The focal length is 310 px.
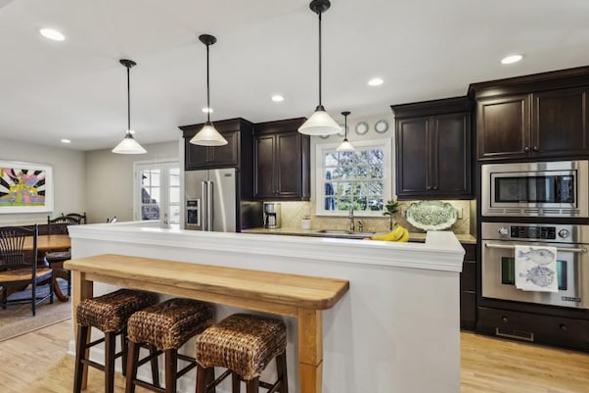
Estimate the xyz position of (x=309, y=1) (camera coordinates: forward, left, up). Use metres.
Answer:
(1.76, -0.09, 1.11)

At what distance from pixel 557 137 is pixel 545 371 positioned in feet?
6.60

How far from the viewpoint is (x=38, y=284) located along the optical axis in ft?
13.5

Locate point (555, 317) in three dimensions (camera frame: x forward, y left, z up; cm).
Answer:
(283, -238, -110)

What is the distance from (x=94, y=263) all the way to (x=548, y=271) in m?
3.74

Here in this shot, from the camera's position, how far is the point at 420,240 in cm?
333

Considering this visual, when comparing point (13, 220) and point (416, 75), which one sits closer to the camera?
point (416, 75)

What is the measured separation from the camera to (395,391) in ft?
5.05

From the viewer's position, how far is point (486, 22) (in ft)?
6.55

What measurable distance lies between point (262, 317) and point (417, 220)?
110 inches

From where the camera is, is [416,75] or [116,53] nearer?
[116,53]

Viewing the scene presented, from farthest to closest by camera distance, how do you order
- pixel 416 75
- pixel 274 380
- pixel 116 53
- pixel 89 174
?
pixel 89 174 > pixel 416 75 > pixel 116 53 > pixel 274 380

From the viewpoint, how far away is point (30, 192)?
19.2 ft

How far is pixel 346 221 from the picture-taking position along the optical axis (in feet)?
14.5

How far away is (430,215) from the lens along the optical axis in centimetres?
382

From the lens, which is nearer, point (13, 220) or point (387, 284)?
point (387, 284)

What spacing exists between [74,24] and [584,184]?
4166 millimetres

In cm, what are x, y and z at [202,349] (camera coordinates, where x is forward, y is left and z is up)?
(148, 45, -74)

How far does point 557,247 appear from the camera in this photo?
2.80 meters

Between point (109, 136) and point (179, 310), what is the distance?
4.77 meters

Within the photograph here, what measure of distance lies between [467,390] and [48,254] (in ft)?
18.9

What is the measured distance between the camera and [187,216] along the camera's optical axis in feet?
15.2

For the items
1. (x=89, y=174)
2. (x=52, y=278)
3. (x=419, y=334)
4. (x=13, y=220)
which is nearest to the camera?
(x=419, y=334)
